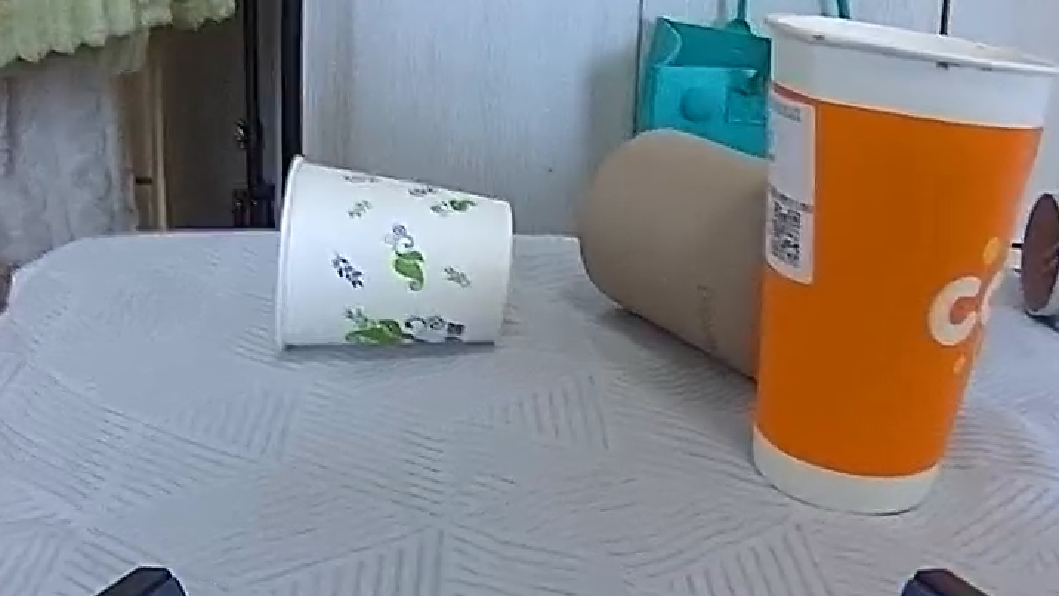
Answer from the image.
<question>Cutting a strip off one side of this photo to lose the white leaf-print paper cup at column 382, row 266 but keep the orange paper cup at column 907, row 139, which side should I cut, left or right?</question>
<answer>left</answer>
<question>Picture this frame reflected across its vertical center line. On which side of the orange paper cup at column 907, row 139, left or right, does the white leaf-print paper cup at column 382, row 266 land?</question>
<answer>right</answer>
